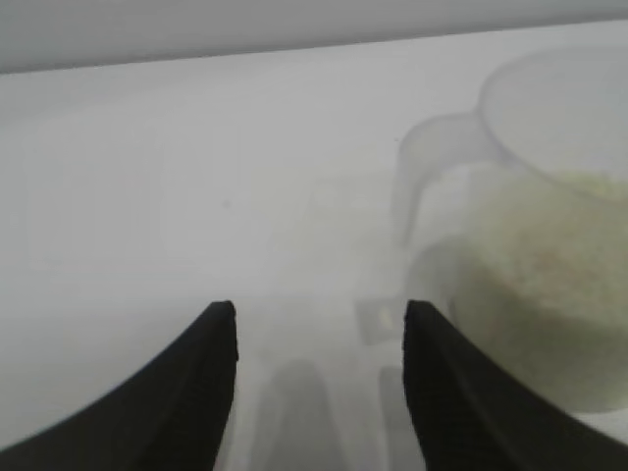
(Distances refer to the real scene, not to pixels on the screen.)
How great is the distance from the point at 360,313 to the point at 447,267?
1.50 inches

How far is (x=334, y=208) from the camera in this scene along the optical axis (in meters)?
0.207

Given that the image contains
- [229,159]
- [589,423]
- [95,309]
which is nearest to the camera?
[589,423]

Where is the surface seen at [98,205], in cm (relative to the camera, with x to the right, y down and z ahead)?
(-9.2, -0.7, 21.1)

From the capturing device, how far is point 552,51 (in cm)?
30.2

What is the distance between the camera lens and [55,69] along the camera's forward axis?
1.039 ft

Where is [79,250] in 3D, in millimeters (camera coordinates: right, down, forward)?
(-91, 11, 193)

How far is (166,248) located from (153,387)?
0.115 meters

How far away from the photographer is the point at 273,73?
294mm

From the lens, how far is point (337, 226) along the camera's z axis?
19.9 centimetres

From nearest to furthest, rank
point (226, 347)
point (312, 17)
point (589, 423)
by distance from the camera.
point (226, 347) < point (589, 423) < point (312, 17)

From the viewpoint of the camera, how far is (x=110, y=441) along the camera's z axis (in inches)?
2.60

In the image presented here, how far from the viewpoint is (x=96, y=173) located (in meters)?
0.228

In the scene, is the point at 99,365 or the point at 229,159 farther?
the point at 229,159

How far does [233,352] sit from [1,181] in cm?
16.9

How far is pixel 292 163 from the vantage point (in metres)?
0.230

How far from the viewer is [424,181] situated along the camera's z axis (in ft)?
0.717

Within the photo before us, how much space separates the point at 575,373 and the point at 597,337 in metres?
0.017

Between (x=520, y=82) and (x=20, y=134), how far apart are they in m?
0.261

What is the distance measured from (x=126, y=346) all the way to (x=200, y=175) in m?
0.089

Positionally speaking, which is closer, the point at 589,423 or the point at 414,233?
the point at 589,423

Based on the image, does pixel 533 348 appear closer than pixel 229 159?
Yes

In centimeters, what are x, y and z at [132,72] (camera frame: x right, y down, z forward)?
(-11.0, -8.8, 30.0)
